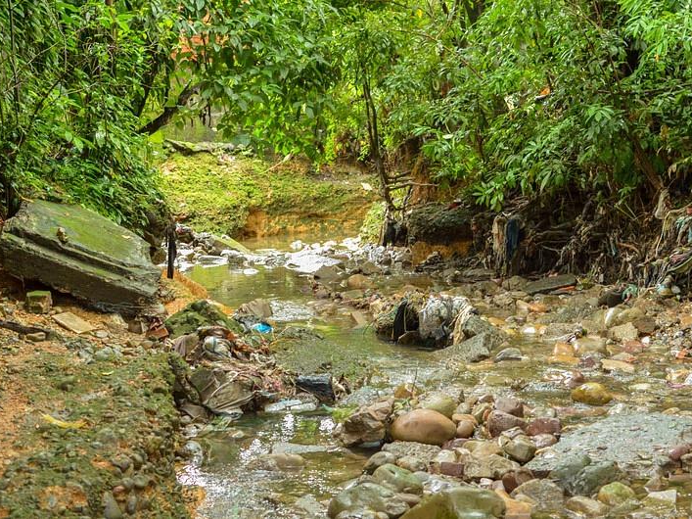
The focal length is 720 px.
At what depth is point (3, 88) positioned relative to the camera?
424cm

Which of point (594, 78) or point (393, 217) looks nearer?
point (594, 78)

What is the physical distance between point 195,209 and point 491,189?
9.86 meters

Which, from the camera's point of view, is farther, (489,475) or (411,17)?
(411,17)

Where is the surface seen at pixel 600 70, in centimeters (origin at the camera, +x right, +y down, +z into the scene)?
(214, -159, 606)

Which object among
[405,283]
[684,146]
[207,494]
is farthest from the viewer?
[405,283]

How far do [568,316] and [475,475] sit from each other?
372 centimetres

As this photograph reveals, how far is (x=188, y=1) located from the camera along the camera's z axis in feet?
19.4

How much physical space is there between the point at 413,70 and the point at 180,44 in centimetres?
333

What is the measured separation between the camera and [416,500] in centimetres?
277

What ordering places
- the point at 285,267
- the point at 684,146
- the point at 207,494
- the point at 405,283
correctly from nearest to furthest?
the point at 207,494 < the point at 684,146 < the point at 405,283 < the point at 285,267

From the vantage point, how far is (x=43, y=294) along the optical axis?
4297 millimetres

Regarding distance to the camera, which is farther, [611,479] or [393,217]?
[393,217]

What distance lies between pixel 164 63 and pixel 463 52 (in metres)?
3.32

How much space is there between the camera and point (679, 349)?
512cm

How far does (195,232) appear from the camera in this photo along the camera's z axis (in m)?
14.9

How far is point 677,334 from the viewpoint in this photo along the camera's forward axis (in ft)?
17.5

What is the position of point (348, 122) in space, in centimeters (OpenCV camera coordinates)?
(5, -217, 1151)

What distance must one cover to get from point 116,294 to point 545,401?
270 cm

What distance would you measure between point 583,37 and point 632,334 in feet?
8.20

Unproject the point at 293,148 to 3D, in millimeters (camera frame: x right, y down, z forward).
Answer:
(-585, -1231, 8040)

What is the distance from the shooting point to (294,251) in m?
13.9

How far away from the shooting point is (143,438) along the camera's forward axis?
279cm
